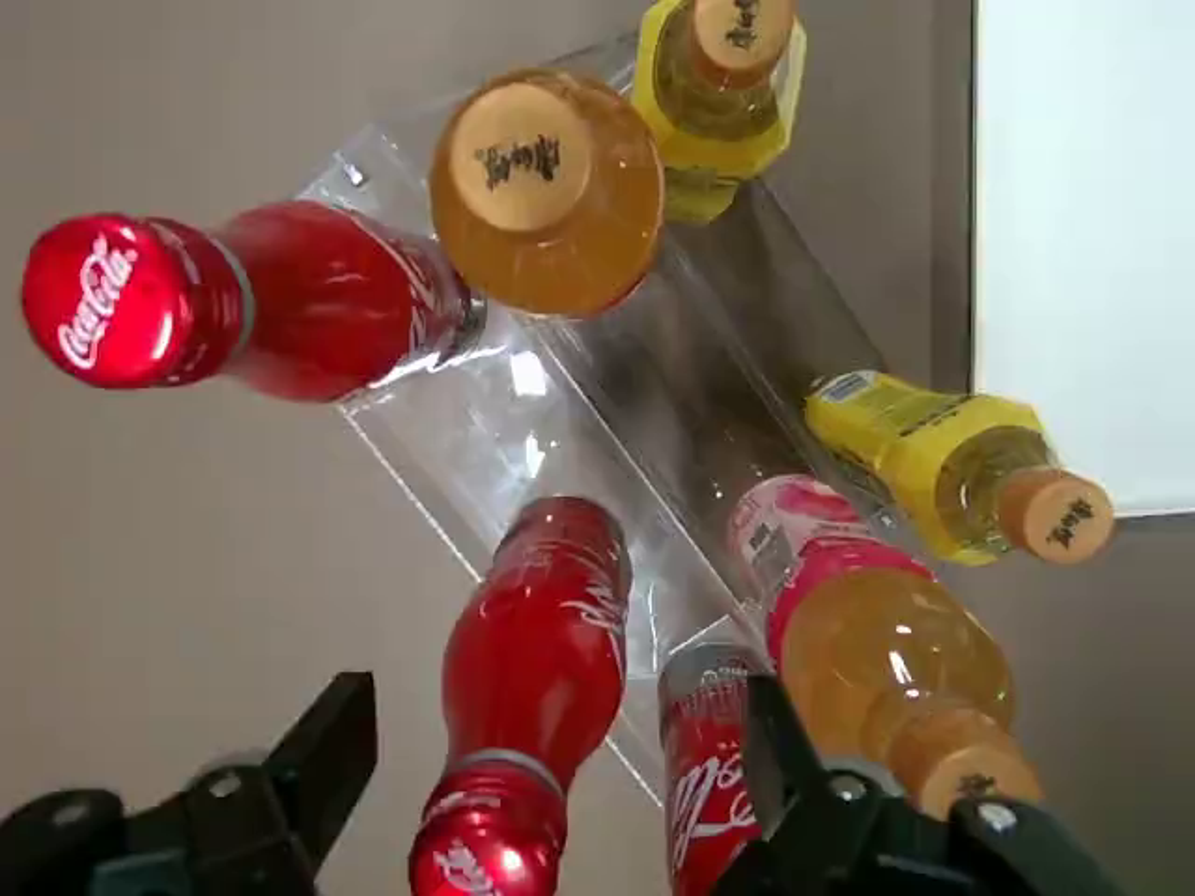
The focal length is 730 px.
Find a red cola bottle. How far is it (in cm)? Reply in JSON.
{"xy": [536, 644], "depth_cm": 18.3}
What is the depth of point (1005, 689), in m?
0.213
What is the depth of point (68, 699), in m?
0.499
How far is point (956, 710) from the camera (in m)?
0.187
